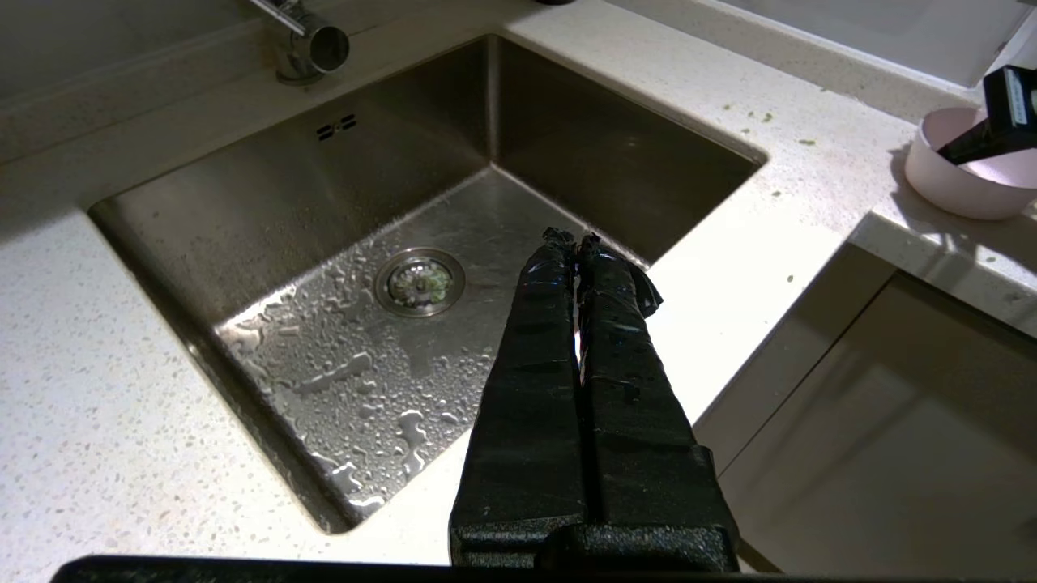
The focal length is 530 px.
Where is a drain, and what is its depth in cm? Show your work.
Position in the image: (419, 282)
Edge pixels: (375, 282), (464, 282)
Span in pixels = 464 - 375 = 89 px
True span ≈ 11.3 cm
Depth = focal length · true span / span in pixels = 530 · 11.3 / 89 = 67.3 cm
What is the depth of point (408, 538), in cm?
28.6
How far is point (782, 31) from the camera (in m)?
0.595
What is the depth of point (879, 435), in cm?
62.4
